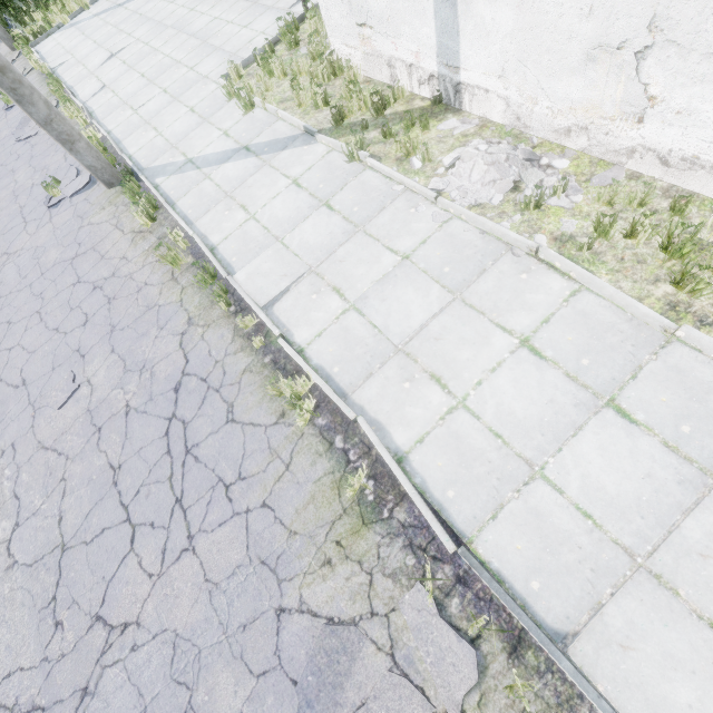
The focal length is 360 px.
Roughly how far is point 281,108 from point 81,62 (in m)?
11.6

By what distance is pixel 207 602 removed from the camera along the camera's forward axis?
3857 millimetres

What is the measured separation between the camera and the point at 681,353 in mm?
3574

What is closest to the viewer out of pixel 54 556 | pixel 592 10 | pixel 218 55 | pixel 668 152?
pixel 592 10

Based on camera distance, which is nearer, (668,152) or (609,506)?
(609,506)

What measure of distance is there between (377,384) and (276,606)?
256 centimetres

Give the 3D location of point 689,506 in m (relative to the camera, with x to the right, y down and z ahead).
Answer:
(2.86, 1.29, 3.06)

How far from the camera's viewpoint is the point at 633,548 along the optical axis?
3051mm

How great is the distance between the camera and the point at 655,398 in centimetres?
347

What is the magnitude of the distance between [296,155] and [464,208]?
376 centimetres

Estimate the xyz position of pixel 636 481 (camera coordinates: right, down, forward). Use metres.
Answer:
(2.55, 1.14, 3.24)

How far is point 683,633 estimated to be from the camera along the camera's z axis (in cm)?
274

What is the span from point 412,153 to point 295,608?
6.52m

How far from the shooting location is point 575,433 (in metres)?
3.54

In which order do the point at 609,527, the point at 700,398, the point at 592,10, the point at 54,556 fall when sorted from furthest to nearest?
1. the point at 54,556
2. the point at 592,10
3. the point at 700,398
4. the point at 609,527

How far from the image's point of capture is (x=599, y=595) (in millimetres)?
2984

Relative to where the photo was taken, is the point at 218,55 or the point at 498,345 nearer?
the point at 498,345

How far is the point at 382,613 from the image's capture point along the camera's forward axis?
3365 millimetres

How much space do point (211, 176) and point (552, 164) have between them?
6.37m

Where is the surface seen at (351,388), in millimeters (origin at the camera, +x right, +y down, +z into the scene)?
(-63, 397, 4453)

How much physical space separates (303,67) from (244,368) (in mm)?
7261

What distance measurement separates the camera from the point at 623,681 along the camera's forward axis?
2691mm
